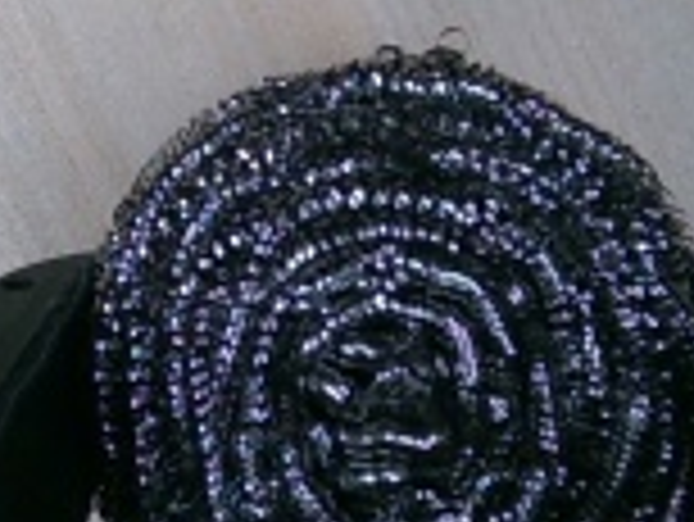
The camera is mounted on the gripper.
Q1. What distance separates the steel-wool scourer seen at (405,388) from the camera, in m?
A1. Around 0.077m.

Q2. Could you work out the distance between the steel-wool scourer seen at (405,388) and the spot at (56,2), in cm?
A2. Approximately 6.7cm.

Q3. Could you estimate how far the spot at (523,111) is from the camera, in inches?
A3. 3.1in, roughly.

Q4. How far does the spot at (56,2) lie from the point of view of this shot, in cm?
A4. Around 11.4cm.

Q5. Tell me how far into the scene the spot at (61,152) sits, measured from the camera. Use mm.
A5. That's 115mm.

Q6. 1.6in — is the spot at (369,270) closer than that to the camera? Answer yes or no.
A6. No.

